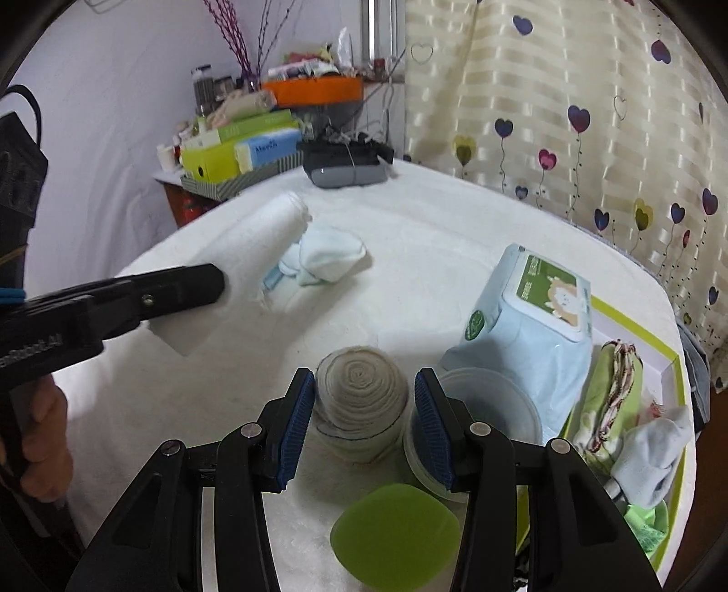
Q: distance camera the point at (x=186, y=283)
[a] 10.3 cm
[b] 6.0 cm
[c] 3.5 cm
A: a
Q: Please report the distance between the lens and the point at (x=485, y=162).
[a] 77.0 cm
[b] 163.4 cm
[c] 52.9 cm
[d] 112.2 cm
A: c
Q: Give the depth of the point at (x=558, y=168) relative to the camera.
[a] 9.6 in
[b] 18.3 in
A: b
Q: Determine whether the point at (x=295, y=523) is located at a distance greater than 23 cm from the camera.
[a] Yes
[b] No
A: b
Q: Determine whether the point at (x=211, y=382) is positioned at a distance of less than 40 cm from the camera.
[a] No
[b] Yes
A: b
